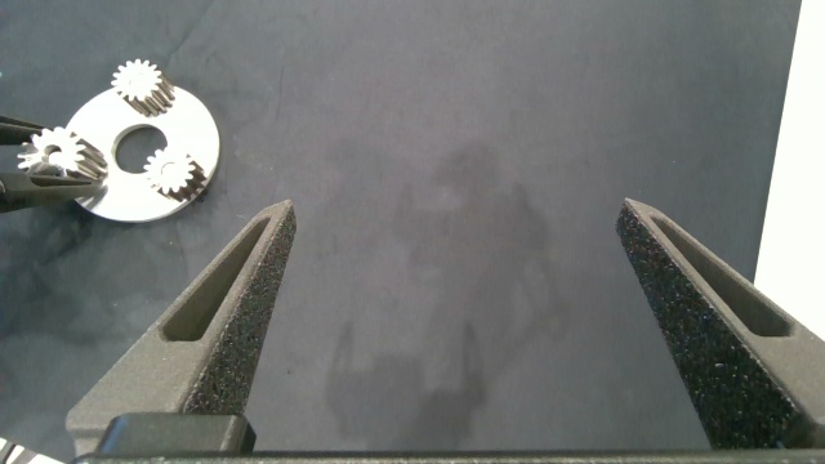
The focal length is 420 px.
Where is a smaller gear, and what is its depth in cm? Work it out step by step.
Location: (175, 175)
Opposite edges: (167, 196), (182, 154)
Size in the image = sqrt((182 - 167)^2 + (196 - 154)^2) = 45 px
Physical size: about 4.0 cm
Distance = focal length * physical size / size in the image = 420 * 4.0 / 45 = 37.3 cm
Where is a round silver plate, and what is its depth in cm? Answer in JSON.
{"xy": [126, 201], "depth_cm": 37.3}
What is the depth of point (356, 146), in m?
0.408
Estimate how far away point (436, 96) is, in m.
0.429
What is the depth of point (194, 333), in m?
0.083
